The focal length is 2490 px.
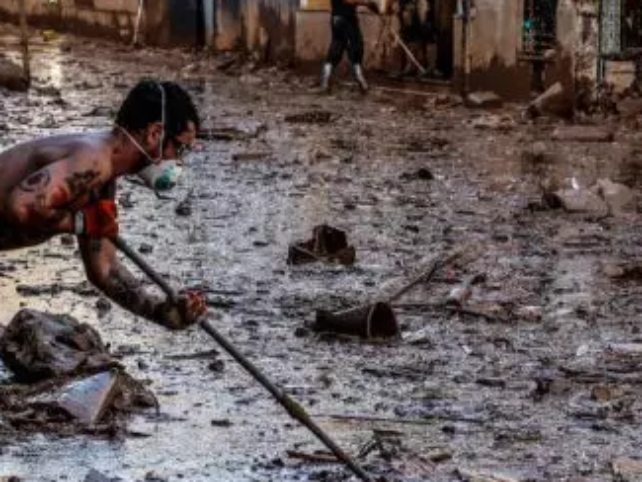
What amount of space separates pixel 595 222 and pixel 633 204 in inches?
33.0

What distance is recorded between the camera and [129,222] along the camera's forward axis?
15401mm

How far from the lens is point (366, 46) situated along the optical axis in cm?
3098

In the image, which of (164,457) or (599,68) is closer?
(164,457)

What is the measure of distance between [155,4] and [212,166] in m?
22.7

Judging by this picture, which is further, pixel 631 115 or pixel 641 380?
pixel 631 115

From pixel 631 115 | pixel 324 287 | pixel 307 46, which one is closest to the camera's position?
pixel 324 287

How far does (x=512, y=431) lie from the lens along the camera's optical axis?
9.08 m

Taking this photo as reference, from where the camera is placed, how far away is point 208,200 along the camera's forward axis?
54.5ft

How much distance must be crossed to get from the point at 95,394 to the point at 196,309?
209 centimetres

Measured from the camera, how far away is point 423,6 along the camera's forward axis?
29.1 m

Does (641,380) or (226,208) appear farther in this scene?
(226,208)

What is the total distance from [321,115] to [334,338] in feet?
44.0

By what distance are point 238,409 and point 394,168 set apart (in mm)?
9600

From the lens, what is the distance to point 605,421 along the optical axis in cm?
927

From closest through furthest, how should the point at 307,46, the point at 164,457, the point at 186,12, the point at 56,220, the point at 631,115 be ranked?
the point at 56,220 < the point at 164,457 < the point at 631,115 < the point at 307,46 < the point at 186,12

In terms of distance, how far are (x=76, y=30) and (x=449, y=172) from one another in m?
28.3

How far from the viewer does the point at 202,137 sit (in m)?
21.8

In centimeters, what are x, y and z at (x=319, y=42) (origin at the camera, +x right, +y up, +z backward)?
(-3, 262, -3294)

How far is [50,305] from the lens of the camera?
38.8ft

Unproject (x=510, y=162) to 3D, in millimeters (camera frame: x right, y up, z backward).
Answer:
(1490, 613, -19558)

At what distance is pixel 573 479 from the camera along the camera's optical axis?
8.19 m

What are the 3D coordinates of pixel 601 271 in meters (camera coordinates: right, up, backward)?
(1.48, -0.16, -13.13)
